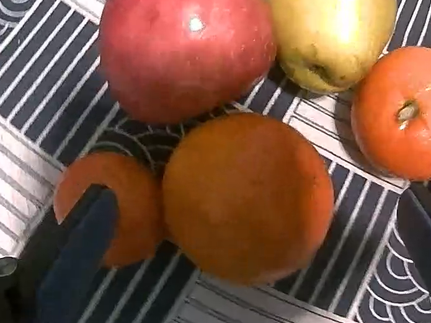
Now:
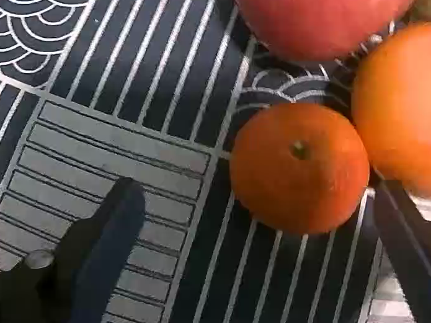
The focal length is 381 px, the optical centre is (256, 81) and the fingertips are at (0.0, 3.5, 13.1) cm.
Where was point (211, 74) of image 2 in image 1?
[87, 108]
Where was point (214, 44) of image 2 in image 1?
[97, 84]
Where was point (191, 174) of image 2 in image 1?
[45, 183]
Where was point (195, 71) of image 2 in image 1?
[75, 103]
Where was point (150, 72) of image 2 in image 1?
[42, 94]
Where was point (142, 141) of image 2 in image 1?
[20, 146]
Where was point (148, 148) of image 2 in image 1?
[22, 153]
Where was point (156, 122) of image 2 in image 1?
[34, 135]
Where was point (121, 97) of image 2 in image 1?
[16, 108]
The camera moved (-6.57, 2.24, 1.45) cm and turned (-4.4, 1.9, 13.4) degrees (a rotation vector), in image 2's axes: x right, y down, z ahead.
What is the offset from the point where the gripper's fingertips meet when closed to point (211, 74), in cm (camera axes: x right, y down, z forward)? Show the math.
In image 1: (87, 108)
Lens distortion: too large to triangulate
Estimated depth ≈ 15.5 cm
Right of the camera = (x − centre x) × depth ÷ focal length = (211 − 256) × 15.5 ÷ 381 = -1.8 cm
Down from the camera = (y − centre y) × depth ÷ focal length = (74 − 81) × 15.5 ÷ 381 = -0.3 cm
Offset = (right, down, depth) − fingertips = (-1.8, -0.3, 15.5) − (0.0, 3.5, 13.1) = (-1.8, -3.8, 2.4) cm
Between the fingers? no
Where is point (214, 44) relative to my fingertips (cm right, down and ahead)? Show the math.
In image 1: (97, 84)
Lens distortion: too large to triangulate
Estimated depth ≈ 16.0 cm
Right of the camera = (x − centre x) × depth ÷ focal length = (214 − 256) × 16.0 ÷ 381 = -1.8 cm
Down from the camera = (y − centre y) × depth ÷ focal length = (44 − 81) × 16.0 ÷ 381 = -1.6 cm
Offset = (right, down, depth) − fingertips = (-1.8, -1.6, 16.0) − (0.0, 3.5, 13.1) = (-1.8, -5.1, 2.9) cm
Between the fingers? no
